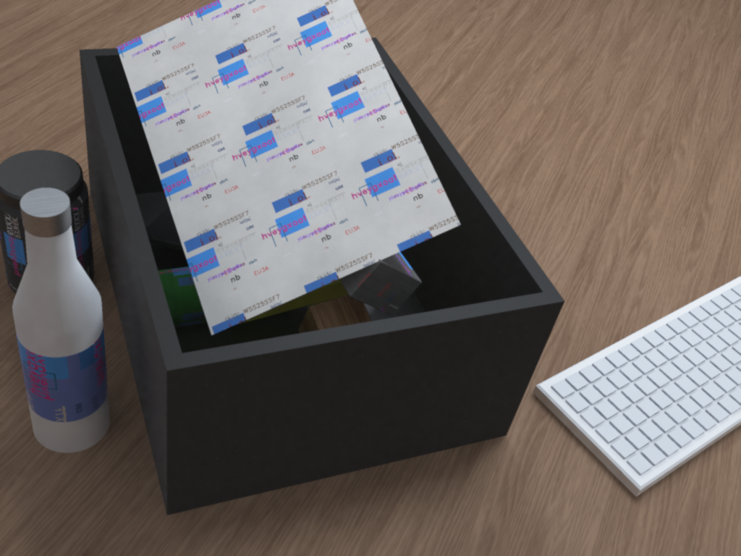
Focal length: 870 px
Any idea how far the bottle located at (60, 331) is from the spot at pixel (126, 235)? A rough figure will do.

9 centimetres

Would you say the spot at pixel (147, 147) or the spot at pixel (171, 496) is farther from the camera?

the spot at pixel (147, 147)

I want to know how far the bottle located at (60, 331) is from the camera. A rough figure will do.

60 centimetres

